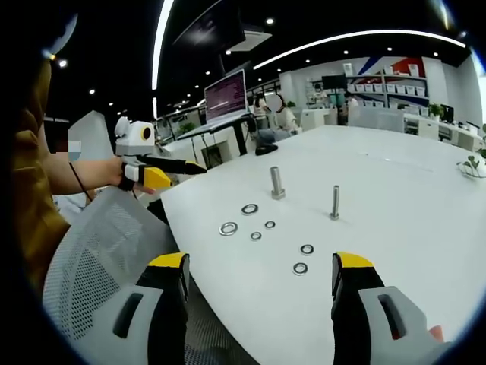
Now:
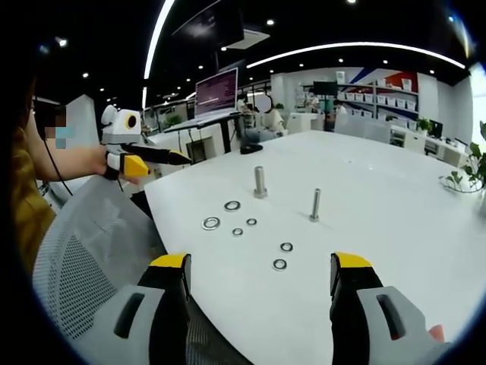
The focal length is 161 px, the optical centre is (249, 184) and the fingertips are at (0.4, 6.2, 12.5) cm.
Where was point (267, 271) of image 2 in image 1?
[286, 276]
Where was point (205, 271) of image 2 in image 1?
[222, 278]
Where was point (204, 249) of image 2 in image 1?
[222, 255]
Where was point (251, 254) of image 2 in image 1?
[270, 258]
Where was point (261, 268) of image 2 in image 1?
[280, 273]
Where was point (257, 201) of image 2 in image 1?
[274, 203]
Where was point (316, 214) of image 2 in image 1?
[336, 212]
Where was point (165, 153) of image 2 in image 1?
[181, 163]
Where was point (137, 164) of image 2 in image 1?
[158, 176]
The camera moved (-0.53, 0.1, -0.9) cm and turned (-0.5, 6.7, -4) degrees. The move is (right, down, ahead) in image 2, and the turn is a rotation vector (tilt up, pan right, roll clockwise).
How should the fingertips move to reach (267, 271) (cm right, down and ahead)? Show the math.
Match in image 1: (286, 276)
Lens distortion: too large to triangulate
Depth by eye ≈ 18.7 cm
Right of the camera ≈ 2.3 cm
Down from the camera ≈ 11.5 cm
Offset = (right, down, depth) − fingertips = (2.3, 11.5, 18.7) − (0.4, 6.2, 12.5) = (1.9, 5.3, 6.2) cm
Between the fingers? no
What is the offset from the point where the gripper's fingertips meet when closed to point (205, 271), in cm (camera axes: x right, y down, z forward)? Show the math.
Match in image 1: (222, 278)
Lens distortion: too large to triangulate
Depth by eye ≈ 19.1 cm
Right of the camera ≈ -6.1 cm
Down from the camera ≈ 12.0 cm
Offset = (right, down, depth) − fingertips = (-6.1, 12.0, 19.1) − (0.4, 6.2, 12.5) = (-6.5, 5.8, 6.6) cm
Between the fingers? no
